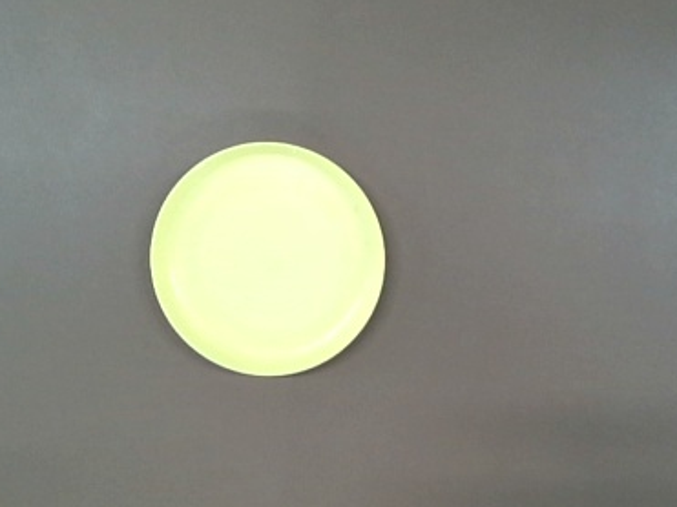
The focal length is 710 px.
What's the 3D distance the spot at pixel (172, 146) to the spot at pixel (365, 17)? Roughly is fine.
185 mm
What's the 3D distance the spot at pixel (385, 349) to the spot at pixel (369, 185)? Roughly is fine.
135 mm
What's the 3D distance the spot at pixel (289, 159) to the spot at pixel (373, 316)? Roughly is fine.
144 mm
What's the camera depth reading for the spot at pixel (373, 316)? Roughly is fine.
About 583 mm from the camera.
Estimate depth: the spot at pixel (289, 159). Roughly is fine.
572 mm.
Looking at this photo, what's the depth of the spot at pixel (369, 185)? Roughly is fine.
Estimated at 581 mm.
How far is the spot at pixel (365, 17) from where the picture was taken? Roughly is fine.
Its depth is about 577 mm.
